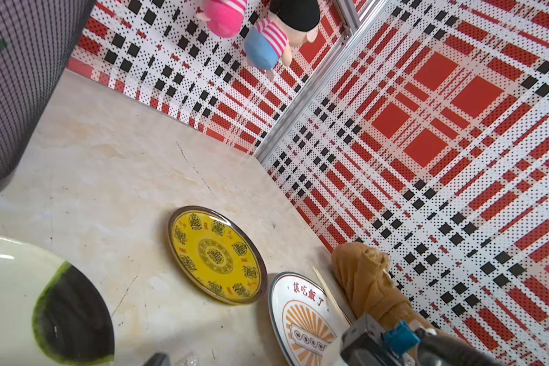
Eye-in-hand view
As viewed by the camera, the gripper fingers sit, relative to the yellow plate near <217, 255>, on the right.
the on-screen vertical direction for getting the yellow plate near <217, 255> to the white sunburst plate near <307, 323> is down
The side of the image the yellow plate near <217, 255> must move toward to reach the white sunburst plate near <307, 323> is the right.
